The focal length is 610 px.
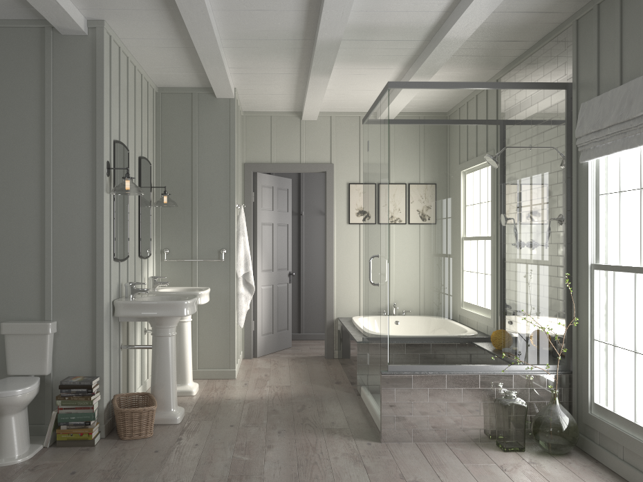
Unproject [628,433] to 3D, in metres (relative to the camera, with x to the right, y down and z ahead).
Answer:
(1.68, 1.06, 3.44)

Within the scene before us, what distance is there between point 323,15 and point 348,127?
10.5ft

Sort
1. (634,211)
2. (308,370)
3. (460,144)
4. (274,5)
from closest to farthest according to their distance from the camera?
(634,211) < (274,5) < (460,144) < (308,370)

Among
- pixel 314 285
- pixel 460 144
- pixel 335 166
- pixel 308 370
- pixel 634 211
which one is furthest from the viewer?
pixel 314 285

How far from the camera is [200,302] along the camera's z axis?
5031 mm

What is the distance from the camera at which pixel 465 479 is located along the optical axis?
3.40 metres

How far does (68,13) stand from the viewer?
3.62 m

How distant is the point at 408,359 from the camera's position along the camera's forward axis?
4050 millimetres

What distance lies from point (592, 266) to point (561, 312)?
0.44 meters

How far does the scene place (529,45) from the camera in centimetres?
466

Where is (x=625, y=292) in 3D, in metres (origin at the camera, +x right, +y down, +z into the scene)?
(1.69, 0.29, 3.50)

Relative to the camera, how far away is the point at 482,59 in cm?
499

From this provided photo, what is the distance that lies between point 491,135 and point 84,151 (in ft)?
8.86

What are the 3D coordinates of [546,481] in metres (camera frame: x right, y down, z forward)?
(1.22, 1.31, 3.40)

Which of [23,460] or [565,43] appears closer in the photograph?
[23,460]

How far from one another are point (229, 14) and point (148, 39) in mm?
791

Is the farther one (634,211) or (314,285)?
(314,285)

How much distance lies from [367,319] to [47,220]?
2.54 metres

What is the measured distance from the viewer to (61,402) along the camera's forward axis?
3.79 metres

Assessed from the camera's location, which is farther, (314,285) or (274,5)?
(314,285)

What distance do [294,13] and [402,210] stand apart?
4.76ft

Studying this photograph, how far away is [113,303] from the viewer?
4.18 m

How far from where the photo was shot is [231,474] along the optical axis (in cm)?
341
